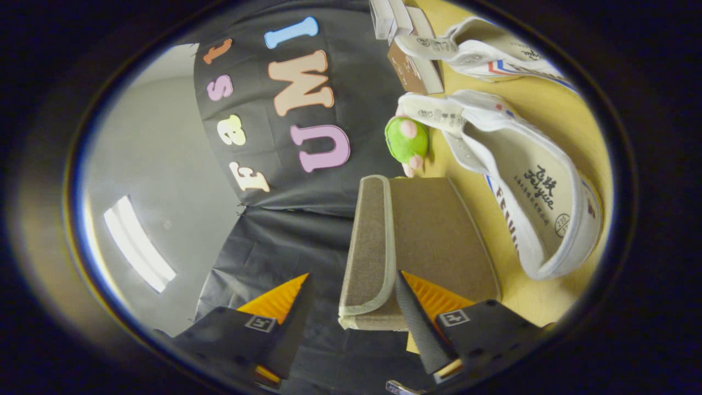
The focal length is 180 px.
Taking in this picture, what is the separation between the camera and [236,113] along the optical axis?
2.749ft

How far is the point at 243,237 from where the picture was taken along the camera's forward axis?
3.878ft

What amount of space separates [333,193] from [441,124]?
3.478 feet

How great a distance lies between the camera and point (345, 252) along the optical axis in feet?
3.236

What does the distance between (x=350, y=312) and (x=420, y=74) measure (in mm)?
437

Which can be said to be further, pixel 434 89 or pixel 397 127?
pixel 397 127

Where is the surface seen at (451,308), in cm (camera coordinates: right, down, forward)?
(5.7, 7.0, 7.8)

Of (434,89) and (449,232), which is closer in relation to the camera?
(449,232)

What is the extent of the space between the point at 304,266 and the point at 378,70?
1223mm

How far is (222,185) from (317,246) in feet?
3.895

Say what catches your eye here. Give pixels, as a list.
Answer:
- storage box [422, 247]

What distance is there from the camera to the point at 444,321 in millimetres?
59

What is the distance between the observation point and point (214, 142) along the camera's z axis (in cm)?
104.2

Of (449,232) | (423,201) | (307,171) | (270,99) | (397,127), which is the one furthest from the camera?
(307,171)

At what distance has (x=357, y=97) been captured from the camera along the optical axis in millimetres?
709

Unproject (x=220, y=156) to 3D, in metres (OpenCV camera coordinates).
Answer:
(-1.125, -0.455, 1.138)

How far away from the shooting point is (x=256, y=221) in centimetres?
130.1

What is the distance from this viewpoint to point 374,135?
0.844 m
